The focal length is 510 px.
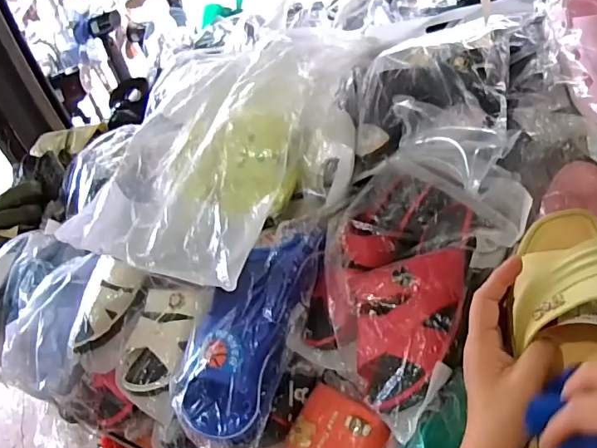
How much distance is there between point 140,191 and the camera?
0.677 m

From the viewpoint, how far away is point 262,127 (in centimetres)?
63.7

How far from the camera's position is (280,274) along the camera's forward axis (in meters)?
0.500

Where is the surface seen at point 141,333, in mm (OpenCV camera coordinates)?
(-191, 119, 572)

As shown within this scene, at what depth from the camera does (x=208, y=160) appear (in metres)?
0.634

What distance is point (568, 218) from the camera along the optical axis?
1.260 feet

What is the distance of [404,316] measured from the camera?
1.384 ft

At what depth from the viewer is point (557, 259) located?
34.7cm

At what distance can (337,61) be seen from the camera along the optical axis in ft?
1.932

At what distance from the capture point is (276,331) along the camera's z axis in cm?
48.5

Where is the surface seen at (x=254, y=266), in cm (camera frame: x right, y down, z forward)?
(-4.6, 4.2, 52.2)

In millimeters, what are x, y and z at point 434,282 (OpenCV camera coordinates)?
(119, 52, 433)
